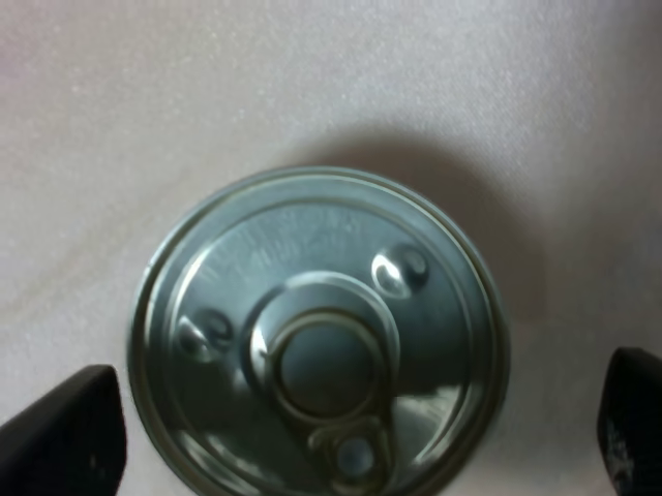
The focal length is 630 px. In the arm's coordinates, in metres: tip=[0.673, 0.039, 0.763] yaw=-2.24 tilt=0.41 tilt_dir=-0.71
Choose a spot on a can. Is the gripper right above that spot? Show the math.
Can: at (259, 357)
Spot straight below the gripper: (348, 382)
Error right in the picture ~ -0.018 m
Error up in the picture ~ 0.010 m
Picture right, in the arm's axes = (cos(yaw), sin(yaw)) = (cos(-2.24), sin(-2.24)) = (-0.620, -0.784)
Picture up, in the arm's axes = (-sin(yaw), cos(yaw)) = (0.784, -0.620)
Move = error right * picture right + error up * picture up = -0.018 * (-0.620, -0.784) + 0.010 * (0.784, -0.620) = (0.019, 0.008) m
Target = tip + move = (0.673, 0.039) + (0.019, 0.008) = (0.692, 0.047) m
Length of the move = sqrt(0.019**2 + 0.008**2) = 0.021 m
Lined up (within 0.02 m)? 0.021 >= 0.02, so no
